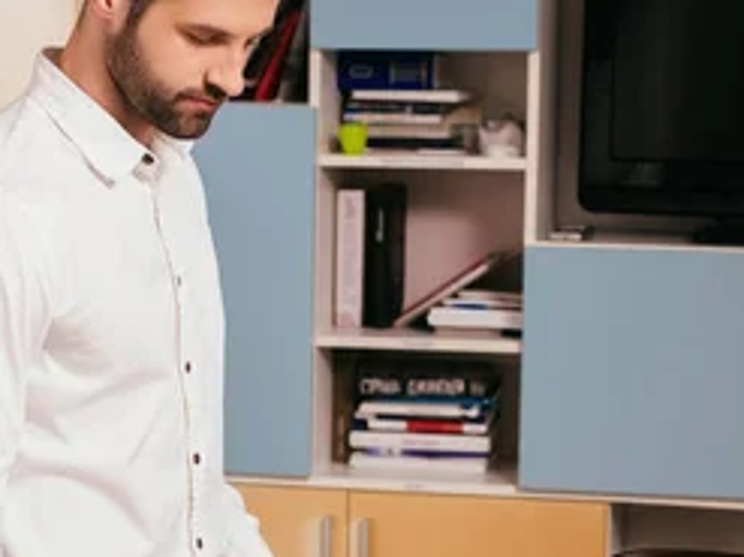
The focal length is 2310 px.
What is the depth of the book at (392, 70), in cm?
377.5
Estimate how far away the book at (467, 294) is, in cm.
384.2
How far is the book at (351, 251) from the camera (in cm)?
379.5
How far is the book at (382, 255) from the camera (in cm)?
388.7
